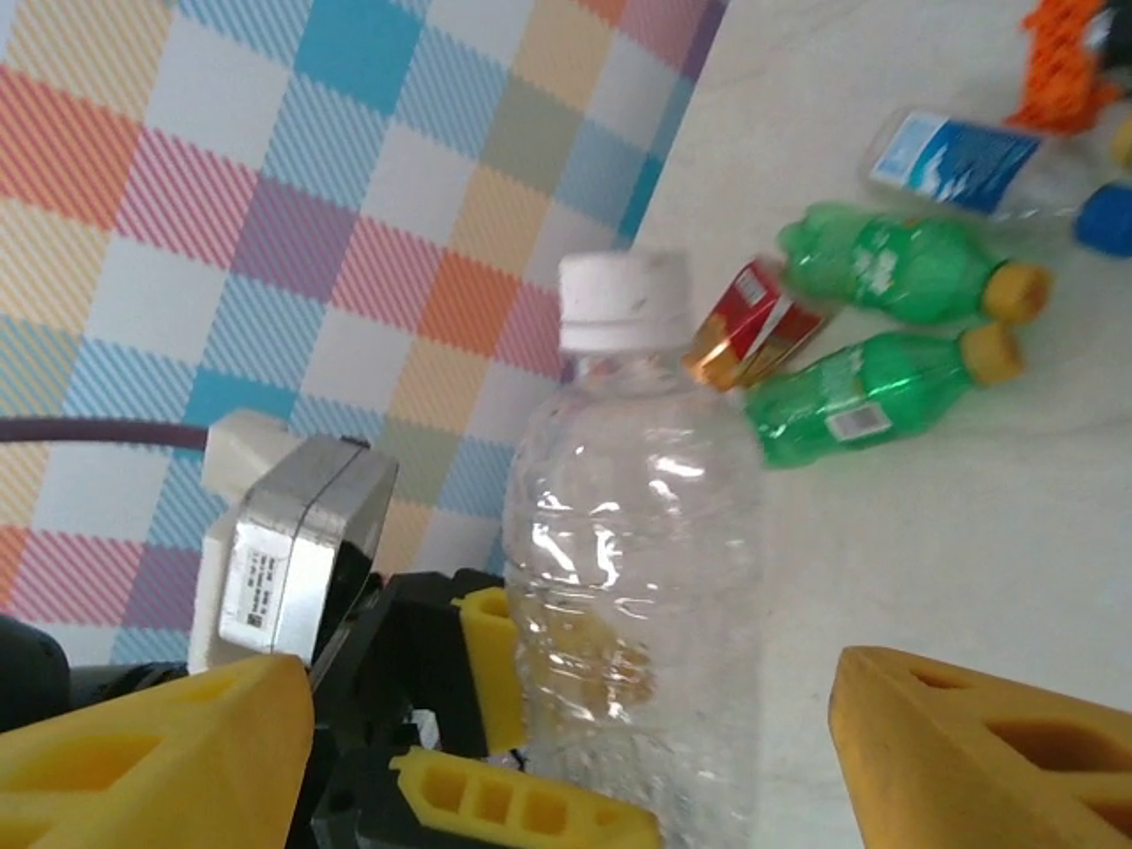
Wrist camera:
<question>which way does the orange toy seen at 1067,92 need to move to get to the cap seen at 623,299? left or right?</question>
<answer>left</answer>
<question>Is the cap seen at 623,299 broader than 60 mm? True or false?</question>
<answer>False.</answer>
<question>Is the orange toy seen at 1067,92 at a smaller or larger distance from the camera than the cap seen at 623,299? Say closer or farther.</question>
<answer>farther</answer>
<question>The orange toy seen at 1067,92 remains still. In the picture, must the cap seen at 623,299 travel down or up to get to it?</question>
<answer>up</answer>
